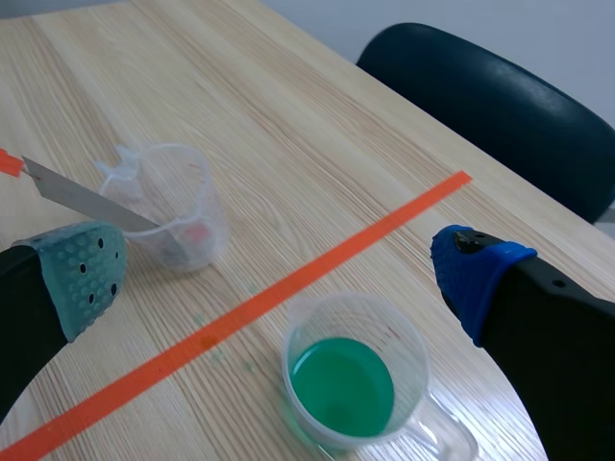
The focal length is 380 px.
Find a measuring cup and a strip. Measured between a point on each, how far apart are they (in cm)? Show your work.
Measuring cup: pixel (160, 182), depth ≈ 35.0 cm
Strip: pixel (86, 413), depth ≈ 26.9 cm
Gap in the image plane ≈ 17.9 cm
Depth gap = 35.0 - 26.9 = 8.1 cm
Straight-line distance = sqrt(gap in the image plane^2 + depth gap^2) = sqrt(17.9^2 + 8.1^2) = 19.6 cm
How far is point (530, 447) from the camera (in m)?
0.292
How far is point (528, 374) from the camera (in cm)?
8.1
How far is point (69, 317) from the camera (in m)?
0.090
